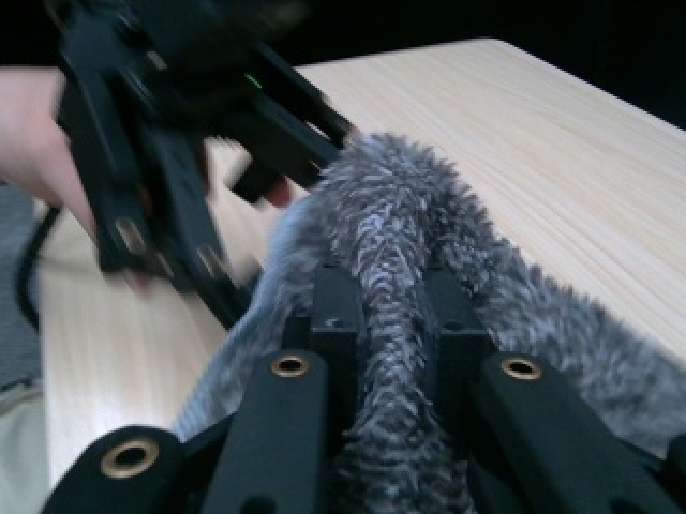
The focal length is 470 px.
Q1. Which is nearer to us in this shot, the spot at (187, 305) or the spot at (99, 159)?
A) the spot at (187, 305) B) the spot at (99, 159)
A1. B)

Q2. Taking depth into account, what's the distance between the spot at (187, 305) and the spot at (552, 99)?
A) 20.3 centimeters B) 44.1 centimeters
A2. B)

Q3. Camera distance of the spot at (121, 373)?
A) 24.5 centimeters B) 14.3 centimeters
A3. A)

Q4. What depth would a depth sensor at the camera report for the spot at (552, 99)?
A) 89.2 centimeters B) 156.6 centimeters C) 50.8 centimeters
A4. C)

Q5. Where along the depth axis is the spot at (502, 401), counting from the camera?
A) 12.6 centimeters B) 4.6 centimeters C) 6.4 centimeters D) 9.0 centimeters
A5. C)

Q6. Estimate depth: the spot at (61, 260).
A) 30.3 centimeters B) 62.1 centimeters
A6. A)

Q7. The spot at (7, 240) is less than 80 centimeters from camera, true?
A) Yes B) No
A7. B)

